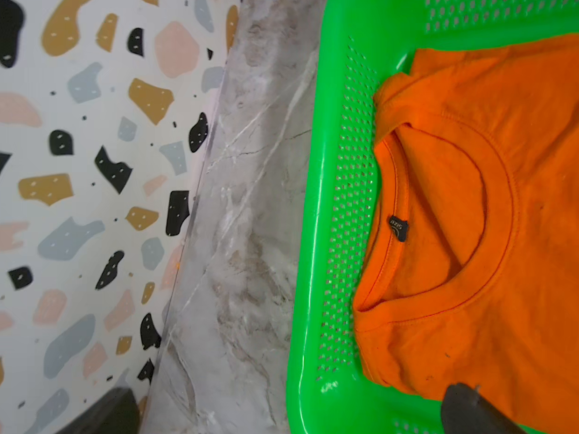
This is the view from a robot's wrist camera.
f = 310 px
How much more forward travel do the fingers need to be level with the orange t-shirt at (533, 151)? Approximately 5.8 inches.
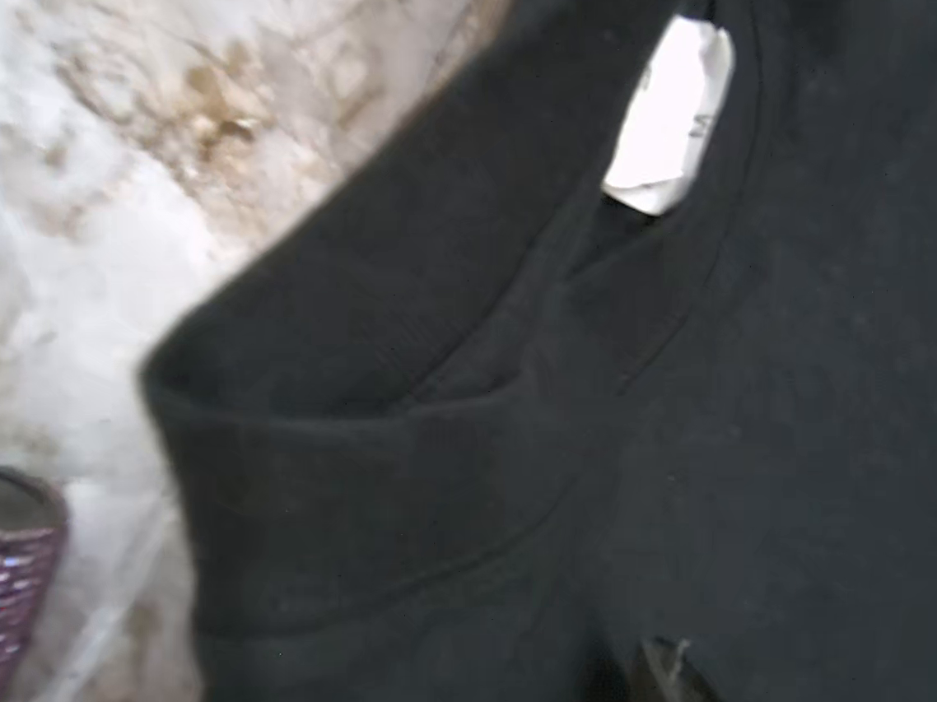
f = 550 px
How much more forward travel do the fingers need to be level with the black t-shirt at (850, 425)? Approximately 1.1 inches.
